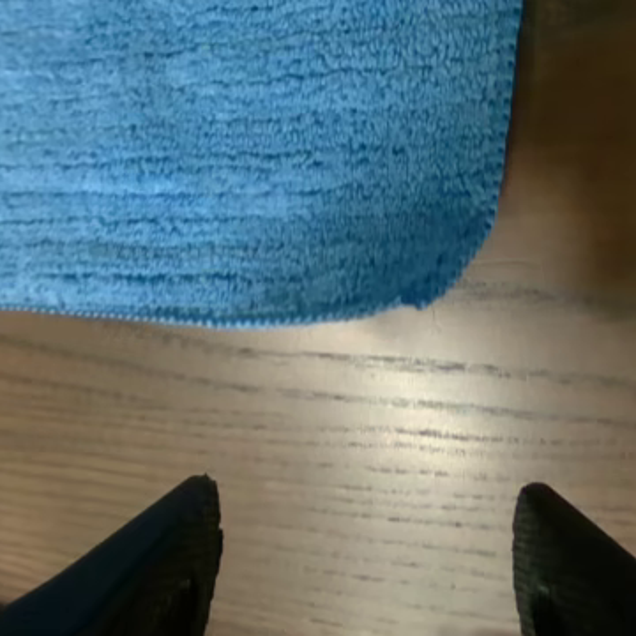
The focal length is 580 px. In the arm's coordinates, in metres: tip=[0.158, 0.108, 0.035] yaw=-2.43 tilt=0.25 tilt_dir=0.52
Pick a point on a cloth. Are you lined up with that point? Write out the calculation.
Cloth: at (200, 161)
Where the gripper would land: (417, 381)
Error right in the picture ≈ -0.049 m
Error up in the picture ≈ 0.052 m
Picture right, in the arm's axes = (cos(yaw), sin(yaw)) = (cos(-2.43), sin(-2.43)) = (-0.757, -0.653)
Picture up, in the arm's axes = (-sin(yaw), cos(yaw)) = (0.653, -0.757)
Move = error right * picture right + error up * picture up = -0.049 * (-0.757, -0.653) + 0.052 * (0.653, -0.757) = (0.071, -0.007) m
New position = tip + move = (0.158, 0.108) + (0.071, -0.007) = (0.229, 0.101) m
Length of the move = sqrt(0.071^2 + (-0.007)^2) = 0.071 m
Lined up (within 0.02 m)? 0.071 >= 0.02, so no
